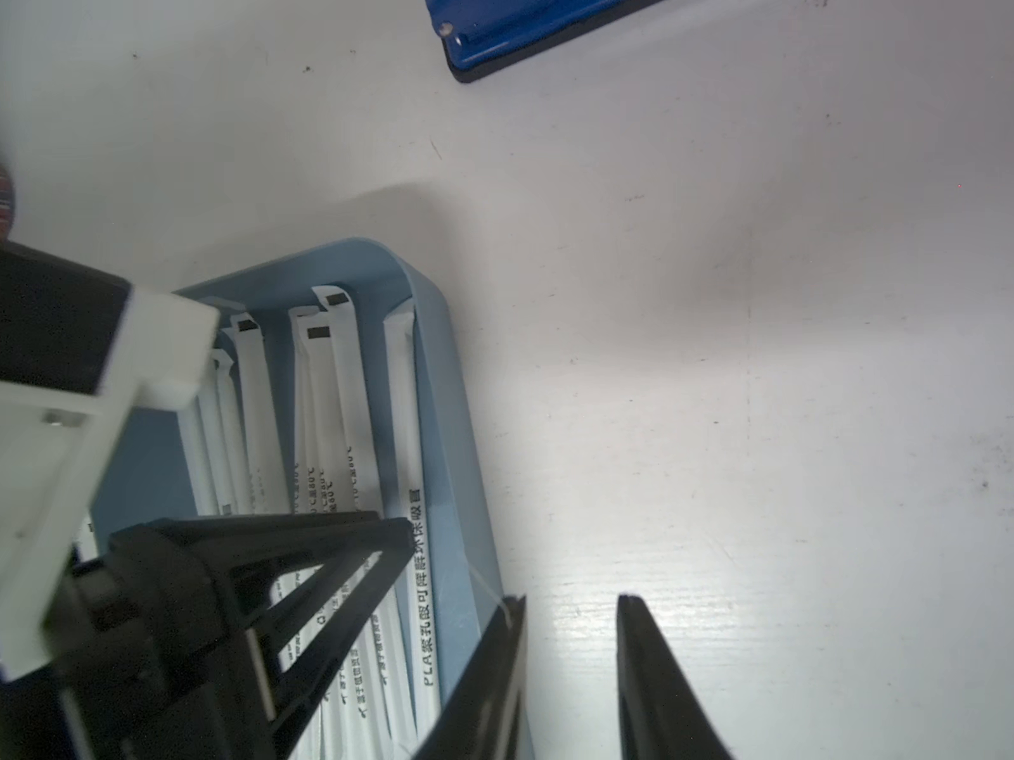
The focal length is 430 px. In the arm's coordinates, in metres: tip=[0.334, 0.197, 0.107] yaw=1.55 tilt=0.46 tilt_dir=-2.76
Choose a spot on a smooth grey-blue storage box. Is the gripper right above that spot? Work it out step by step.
Smooth grey-blue storage box: pixel (345, 265)
Where the gripper would land: (602, 490)
Error right in the image: about -0.120 m
Error up in the image: about 0.095 m
Image right, in the arm's axes = (cos(yaw), sin(yaw)) = (cos(1.55), sin(1.55)) = (0.021, 1.000)
Image up, in the arm's axes = (-sin(yaw), cos(yaw)) = (-1.000, 0.021)
Move = error right * image right + error up * image up = -0.120 * (0.021, 1.000) + 0.095 * (-1.000, 0.021) = (-0.098, -0.118) m
Target = tip + move = (0.334, 0.197) + (-0.098, -0.118) = (0.236, 0.079) m
Length of the move = sqrt((-0.098)^2 + (-0.118)^2) = 0.153 m
Lined up (within 0.02 m)? 0.153 >= 0.02, so no
